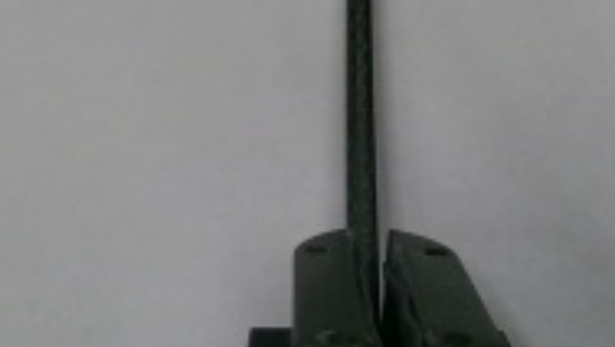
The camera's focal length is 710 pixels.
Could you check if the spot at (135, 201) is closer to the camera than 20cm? yes
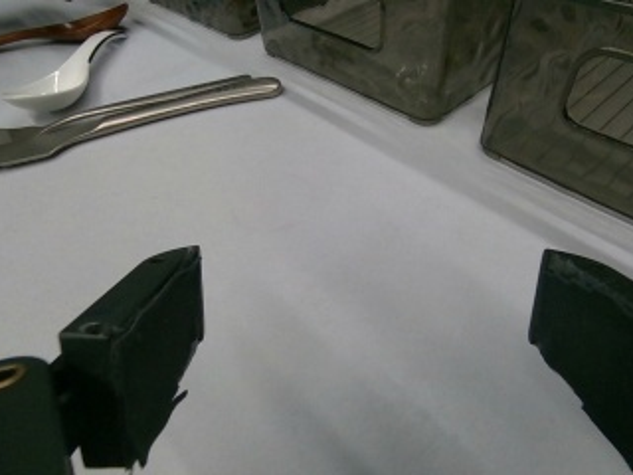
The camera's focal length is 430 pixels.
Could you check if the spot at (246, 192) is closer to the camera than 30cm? yes
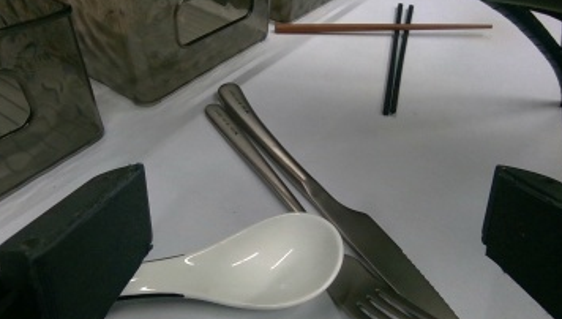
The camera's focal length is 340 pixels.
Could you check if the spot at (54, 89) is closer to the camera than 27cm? yes
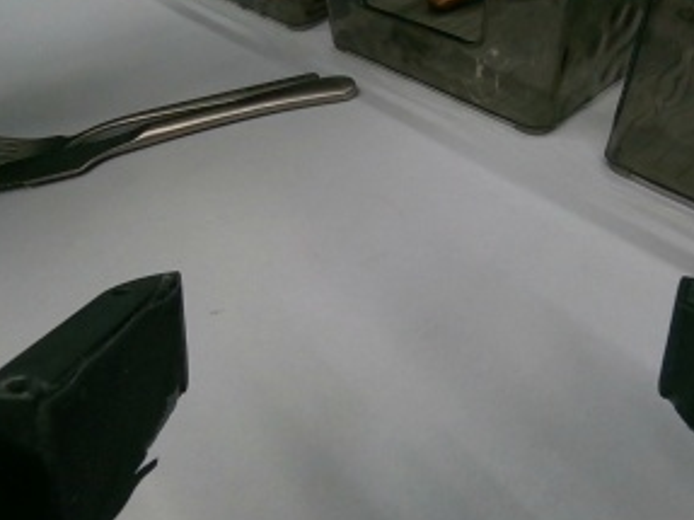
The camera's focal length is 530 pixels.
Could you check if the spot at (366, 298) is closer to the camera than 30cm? yes
